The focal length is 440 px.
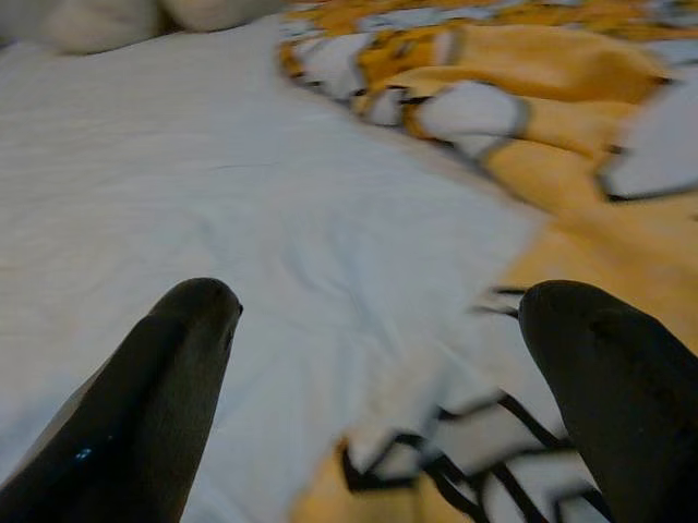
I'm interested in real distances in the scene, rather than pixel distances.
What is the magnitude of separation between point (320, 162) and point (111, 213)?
20.1 cm

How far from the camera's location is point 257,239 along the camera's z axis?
1.130 ft

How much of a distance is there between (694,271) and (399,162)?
24.8 cm

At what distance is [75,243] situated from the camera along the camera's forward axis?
1.238ft

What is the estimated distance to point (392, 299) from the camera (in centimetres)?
27.4

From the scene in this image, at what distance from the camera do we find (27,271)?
35.3 cm

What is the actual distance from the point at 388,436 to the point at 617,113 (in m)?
0.281

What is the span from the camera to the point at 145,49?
933 mm

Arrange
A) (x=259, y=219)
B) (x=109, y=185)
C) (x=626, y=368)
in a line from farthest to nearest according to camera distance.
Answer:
(x=109, y=185), (x=259, y=219), (x=626, y=368)

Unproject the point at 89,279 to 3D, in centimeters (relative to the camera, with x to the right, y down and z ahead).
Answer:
(-19.6, 1.5, 33.5)

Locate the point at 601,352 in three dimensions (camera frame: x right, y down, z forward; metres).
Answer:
(0.043, 0.016, 0.074)

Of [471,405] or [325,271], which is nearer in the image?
[471,405]

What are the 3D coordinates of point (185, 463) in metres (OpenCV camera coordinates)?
(-0.027, 0.035, 0.074)

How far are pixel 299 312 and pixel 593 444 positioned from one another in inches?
8.36

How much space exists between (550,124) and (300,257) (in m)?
0.208

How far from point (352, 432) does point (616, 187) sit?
0.200 metres

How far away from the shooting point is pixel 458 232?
1.027 feet

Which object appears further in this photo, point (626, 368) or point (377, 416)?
point (377, 416)

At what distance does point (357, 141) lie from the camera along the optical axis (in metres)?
0.456

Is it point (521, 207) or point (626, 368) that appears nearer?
point (626, 368)

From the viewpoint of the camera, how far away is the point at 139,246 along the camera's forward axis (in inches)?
14.17

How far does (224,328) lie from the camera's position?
0.097 meters

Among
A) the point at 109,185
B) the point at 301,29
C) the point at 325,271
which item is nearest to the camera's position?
the point at 325,271
